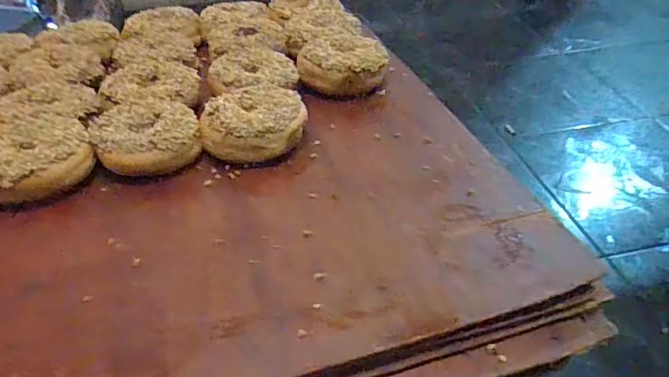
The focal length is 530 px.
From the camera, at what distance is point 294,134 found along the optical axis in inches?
18.92

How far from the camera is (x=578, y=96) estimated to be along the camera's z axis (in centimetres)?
156.7

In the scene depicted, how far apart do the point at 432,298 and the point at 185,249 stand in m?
0.18

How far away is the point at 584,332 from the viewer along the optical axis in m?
0.36

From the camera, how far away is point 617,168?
1.25 m

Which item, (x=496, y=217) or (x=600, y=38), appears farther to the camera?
(x=600, y=38)

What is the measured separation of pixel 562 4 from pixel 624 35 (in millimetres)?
270

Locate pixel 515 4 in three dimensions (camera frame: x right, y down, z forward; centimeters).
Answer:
(72.8, -74.0, 211.5)

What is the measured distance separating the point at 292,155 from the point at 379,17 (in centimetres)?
182.2

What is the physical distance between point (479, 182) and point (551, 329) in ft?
0.48

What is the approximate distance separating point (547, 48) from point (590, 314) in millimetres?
1700

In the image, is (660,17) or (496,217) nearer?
(496,217)

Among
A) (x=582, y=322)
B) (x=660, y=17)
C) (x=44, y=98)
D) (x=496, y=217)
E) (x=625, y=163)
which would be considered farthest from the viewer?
(x=660, y=17)

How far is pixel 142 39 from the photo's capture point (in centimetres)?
65.1

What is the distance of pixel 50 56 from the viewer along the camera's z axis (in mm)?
616

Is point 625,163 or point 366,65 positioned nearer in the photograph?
point 366,65

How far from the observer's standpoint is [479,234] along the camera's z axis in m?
0.41

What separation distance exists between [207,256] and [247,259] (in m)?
0.03

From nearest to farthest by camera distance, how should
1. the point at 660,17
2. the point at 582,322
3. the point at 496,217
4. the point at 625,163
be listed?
the point at 582,322 → the point at 496,217 → the point at 625,163 → the point at 660,17

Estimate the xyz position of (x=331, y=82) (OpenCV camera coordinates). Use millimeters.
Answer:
(-4, -113, 564)

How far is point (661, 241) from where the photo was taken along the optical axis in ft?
3.32

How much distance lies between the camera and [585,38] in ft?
6.18

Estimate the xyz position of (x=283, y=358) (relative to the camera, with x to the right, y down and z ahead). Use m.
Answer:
(-0.032, 0.105, 0.327)
